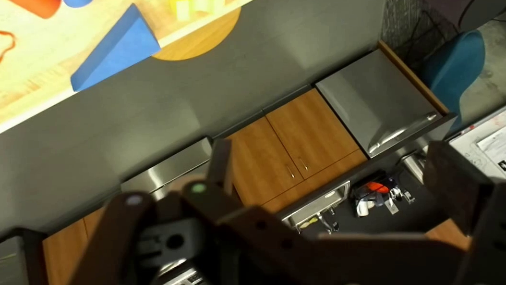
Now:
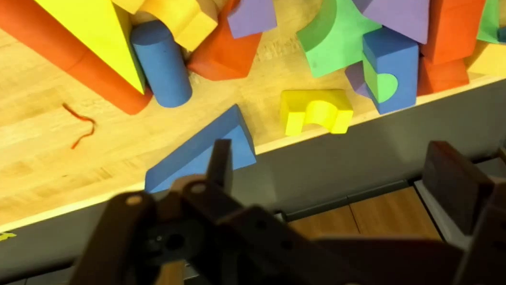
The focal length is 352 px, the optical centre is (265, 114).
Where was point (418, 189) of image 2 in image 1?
[320, 90]
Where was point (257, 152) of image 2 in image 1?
[161, 45]
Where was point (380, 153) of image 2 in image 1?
[283, 63]
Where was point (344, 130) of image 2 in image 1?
[223, 13]
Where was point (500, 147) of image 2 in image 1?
[378, 40]
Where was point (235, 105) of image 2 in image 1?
[133, 5]
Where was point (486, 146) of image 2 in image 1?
[367, 41]
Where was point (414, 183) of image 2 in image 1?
[316, 85]
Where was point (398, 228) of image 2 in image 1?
[308, 125]
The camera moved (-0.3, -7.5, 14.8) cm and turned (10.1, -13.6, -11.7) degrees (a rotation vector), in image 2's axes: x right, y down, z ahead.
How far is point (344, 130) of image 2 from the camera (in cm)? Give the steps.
Same point in image 1: (223, 13)
Lens distortion: small
With the camera's turn undone = (223, 13) rotated by (-10.1, 13.6, 11.7) degrees = (321, 79)
Shift in y = 79 - 130 = -51 px
Pixels from centre = 79 - 114 = -35 px
Depth = (focal length × move down - pixels from centre × move ahead) / shift = (352 × (-7.5) - (-35) × 14.8) / (-51) = (-2640 - (-518)) / (-51) = -2122 / (-51) = 41.6 cm
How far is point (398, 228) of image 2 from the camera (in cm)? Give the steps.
Same point in image 1: (308, 125)
Lens distortion: small
With the camera's turn undone = (308, 125) rotated by (-10.1, 13.6, 11.7) degrees = (389, 209)
Shift in y = 209 - 228 = -19 px
Pixels from centre = 209 - 114 = 95 px
Depth = (focal length × move down - pixels from centre × move ahead) / shift = (352 × (-7.5) - 95 × 14.8) / (-19) = (-2640 - 1406) / (-19) = -4046 / (-19) = 212.9 cm
